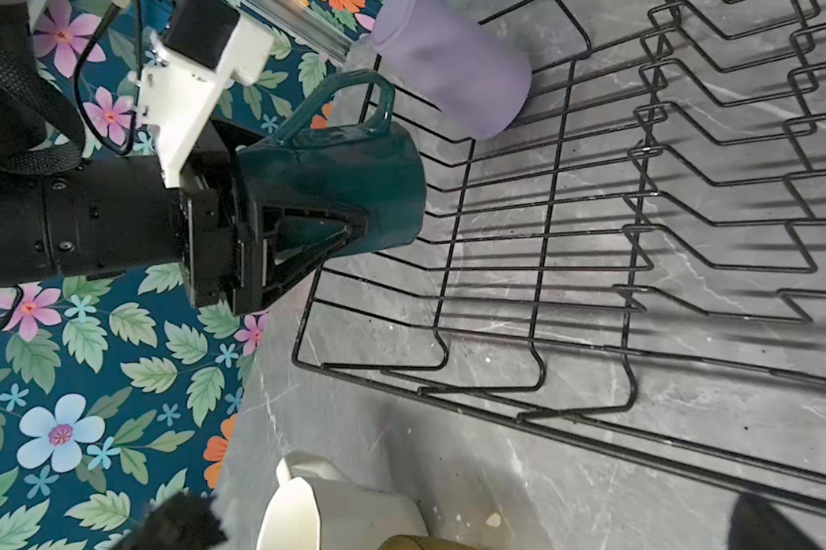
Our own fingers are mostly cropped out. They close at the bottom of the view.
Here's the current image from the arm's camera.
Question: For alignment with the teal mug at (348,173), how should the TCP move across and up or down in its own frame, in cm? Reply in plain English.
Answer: It's 6.2cm left and 3.4cm down.

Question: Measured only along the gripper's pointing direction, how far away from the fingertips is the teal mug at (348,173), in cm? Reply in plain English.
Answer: Around 23.6cm forward.

